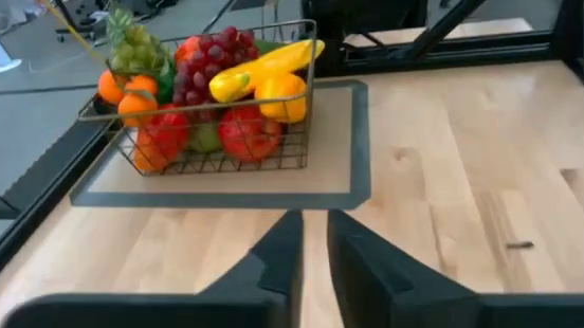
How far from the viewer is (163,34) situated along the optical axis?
3534mm

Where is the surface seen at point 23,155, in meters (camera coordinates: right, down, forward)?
(-1.817, -0.061, 2.237)

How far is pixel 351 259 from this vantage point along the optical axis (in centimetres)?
7.8

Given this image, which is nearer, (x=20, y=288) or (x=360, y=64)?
(x=20, y=288)

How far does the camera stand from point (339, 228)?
91mm

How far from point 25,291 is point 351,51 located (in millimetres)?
586

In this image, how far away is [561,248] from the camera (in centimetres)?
31.1

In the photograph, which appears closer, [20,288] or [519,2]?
[20,288]

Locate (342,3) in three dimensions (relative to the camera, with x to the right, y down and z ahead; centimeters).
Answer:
(7.8, -25.0, 53.8)

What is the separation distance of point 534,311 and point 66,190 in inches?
22.32

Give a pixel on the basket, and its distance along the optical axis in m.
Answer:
[221, 165], 0.470 m

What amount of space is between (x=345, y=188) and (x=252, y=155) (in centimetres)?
12.2

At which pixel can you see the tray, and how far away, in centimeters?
(342,133), 48.7 centimeters

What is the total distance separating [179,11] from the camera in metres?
4.077

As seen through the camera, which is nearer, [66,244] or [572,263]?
[572,263]

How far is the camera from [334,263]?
94mm

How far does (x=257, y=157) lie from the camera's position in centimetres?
43.6

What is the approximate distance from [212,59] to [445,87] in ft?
1.175

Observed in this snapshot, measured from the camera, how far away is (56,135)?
2.352 metres

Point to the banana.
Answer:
(261, 69)
